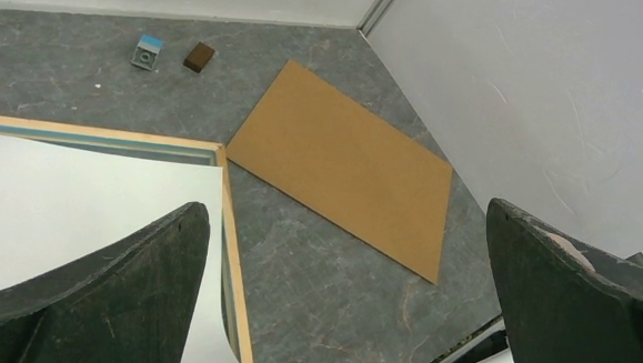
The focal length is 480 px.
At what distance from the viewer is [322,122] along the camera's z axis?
34.87 inches

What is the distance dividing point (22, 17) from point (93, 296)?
2.541 ft

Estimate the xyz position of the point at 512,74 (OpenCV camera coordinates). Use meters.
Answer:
(0.377, -0.210, 0.914)

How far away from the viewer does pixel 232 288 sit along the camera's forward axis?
61.1 cm

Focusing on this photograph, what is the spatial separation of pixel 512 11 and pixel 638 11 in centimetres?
22.3

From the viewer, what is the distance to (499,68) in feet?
3.064

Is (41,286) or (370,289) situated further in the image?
(370,289)

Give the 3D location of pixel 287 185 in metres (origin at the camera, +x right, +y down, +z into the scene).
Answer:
(-0.053, 0.006, 0.760)

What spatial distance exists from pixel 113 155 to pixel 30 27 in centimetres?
24.2

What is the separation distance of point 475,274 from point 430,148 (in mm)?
285

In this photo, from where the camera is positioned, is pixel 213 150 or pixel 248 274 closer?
pixel 248 274

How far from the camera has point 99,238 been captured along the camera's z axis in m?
0.580

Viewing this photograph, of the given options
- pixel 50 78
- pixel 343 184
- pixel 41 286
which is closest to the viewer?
pixel 41 286

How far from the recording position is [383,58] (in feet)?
3.798

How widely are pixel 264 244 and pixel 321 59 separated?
472 mm

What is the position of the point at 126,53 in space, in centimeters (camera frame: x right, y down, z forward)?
(-30.4, -20.0, 75.5)

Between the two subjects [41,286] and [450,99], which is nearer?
[41,286]

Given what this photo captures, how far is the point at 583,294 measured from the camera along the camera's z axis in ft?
0.281

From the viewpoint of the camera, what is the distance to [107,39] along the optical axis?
0.754 meters

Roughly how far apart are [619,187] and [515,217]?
2.711ft

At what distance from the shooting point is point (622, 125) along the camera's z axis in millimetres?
780

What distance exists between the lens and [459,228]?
35.70 inches

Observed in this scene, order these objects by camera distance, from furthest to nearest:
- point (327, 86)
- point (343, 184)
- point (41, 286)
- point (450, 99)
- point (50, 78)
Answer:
point (450, 99), point (327, 86), point (343, 184), point (50, 78), point (41, 286)
